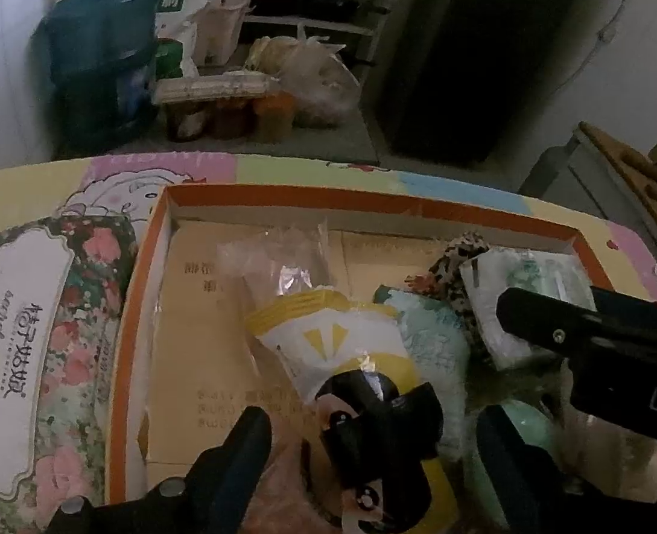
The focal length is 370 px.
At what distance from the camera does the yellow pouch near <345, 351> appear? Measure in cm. Roughly 11.0 cm from the viewpoint.
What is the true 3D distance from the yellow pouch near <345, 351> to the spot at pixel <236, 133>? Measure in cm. It's about 77.6 cm.
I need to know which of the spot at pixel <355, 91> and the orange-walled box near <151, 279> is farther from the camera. That would be the spot at pixel <355, 91>.
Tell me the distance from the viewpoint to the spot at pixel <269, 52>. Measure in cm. Close to 91.9 cm.
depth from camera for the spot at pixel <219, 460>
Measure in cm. The depth is 8.2 cm.
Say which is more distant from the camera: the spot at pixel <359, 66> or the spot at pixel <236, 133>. The spot at pixel <359, 66>, I'd say.
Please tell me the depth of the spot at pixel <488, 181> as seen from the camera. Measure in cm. 185.4 cm or so.
